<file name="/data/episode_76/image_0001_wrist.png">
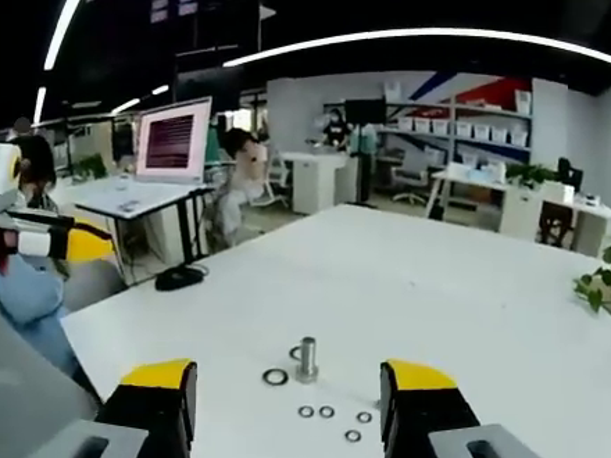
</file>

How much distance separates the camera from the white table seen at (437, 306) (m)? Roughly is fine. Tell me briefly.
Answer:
0.5 metres or so.
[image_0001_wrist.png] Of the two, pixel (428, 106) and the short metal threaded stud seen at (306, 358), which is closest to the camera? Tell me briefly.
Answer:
Looks like the short metal threaded stud seen at (306, 358).
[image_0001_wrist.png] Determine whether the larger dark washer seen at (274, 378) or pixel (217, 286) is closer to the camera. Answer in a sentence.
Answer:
The nearer one is the larger dark washer seen at (274, 378).
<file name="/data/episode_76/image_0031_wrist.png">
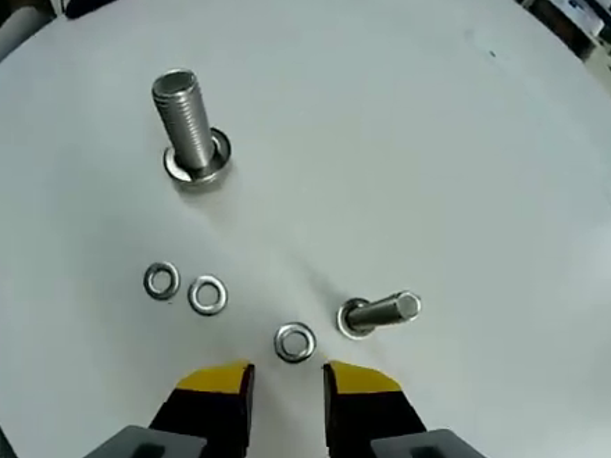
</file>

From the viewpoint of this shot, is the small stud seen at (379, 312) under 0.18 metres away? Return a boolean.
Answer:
True
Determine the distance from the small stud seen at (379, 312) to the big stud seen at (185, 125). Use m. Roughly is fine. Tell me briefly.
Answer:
0.1 metres or so.
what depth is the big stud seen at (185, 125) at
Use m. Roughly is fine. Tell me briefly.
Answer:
0.1 metres.
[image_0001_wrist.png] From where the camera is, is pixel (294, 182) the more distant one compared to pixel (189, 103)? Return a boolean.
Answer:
True
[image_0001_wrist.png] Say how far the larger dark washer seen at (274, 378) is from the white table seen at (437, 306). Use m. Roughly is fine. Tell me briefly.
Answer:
Around 0.4 metres.
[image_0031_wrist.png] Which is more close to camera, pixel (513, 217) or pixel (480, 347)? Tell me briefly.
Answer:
pixel (480, 347)
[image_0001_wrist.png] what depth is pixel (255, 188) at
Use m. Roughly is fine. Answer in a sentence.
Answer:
I'd say 2.6 metres.
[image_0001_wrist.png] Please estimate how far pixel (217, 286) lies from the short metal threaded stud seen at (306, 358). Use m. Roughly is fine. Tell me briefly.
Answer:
roughly 0.3 metres
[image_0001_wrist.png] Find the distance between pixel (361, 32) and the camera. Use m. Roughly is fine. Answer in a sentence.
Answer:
The depth is 3.4 metres.
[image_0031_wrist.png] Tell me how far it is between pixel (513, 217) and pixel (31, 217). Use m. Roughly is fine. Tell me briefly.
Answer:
Just about 0.3 metres.
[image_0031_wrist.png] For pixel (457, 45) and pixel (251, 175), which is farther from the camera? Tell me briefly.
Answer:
pixel (457, 45)
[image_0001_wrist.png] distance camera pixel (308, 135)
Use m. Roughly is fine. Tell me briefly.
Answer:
Estimated at 6.1 metres.
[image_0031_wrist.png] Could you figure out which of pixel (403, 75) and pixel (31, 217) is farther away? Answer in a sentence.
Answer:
Pixel (403, 75) is the more distant one.
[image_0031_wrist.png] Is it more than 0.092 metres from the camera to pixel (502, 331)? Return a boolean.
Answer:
True
